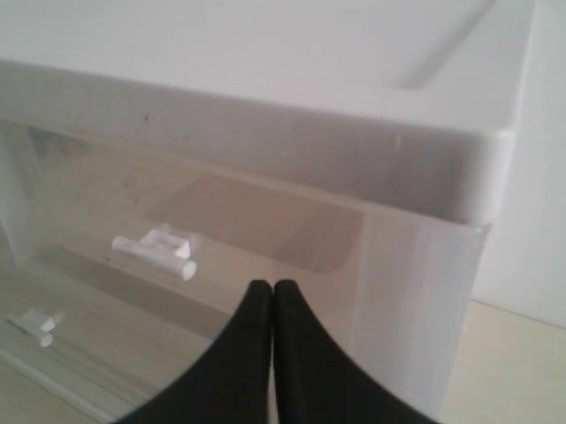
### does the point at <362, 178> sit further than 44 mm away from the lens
Yes

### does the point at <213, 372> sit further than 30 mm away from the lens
Yes

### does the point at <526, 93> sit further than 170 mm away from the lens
Yes

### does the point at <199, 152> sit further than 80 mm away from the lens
Yes

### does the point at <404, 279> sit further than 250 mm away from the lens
No

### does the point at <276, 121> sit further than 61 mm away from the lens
Yes

